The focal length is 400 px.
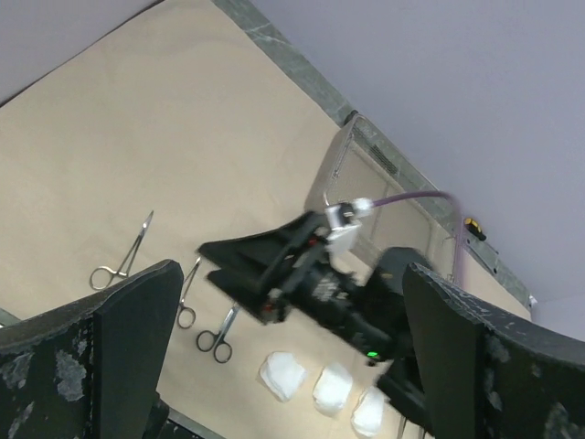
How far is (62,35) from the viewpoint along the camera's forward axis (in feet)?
1.606

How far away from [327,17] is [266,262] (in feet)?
1.970

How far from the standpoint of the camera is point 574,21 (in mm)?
619

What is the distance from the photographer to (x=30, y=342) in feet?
0.240

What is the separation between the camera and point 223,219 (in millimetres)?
601

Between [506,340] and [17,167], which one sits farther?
[17,167]

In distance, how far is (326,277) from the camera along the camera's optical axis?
1.269 feet

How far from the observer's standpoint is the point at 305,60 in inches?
33.20

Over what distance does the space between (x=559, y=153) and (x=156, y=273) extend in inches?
35.26

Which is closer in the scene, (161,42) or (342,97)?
(161,42)

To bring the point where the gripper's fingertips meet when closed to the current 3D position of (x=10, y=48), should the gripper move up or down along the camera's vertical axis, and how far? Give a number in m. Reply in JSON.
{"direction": "up", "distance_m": 0.196}

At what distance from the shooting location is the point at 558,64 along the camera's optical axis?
2.203ft

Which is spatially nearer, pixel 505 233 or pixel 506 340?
pixel 506 340

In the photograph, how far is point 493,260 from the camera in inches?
40.09

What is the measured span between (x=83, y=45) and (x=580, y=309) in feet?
4.057

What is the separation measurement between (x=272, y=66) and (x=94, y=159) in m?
0.399

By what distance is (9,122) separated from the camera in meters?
0.479

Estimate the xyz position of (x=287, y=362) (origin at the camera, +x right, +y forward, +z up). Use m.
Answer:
(-0.007, 0.580, -0.211)

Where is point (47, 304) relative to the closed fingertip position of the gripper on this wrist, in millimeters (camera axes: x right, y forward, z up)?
(-271, 293, -75)

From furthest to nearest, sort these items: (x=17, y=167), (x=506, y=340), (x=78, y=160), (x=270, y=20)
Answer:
(x=270, y=20) → (x=78, y=160) → (x=17, y=167) → (x=506, y=340)

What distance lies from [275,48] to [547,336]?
2.667 feet

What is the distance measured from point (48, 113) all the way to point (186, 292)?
0.936 ft

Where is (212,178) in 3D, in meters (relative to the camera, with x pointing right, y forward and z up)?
(-0.122, 0.612, 0.062)

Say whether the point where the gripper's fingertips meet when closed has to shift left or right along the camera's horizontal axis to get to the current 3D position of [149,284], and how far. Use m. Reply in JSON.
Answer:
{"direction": "left", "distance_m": 0.043}

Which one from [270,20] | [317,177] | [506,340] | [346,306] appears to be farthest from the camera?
[270,20]

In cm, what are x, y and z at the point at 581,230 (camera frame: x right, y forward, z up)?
(67.7, 88.8, -2.7)

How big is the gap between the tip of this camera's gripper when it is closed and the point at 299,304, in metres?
0.248
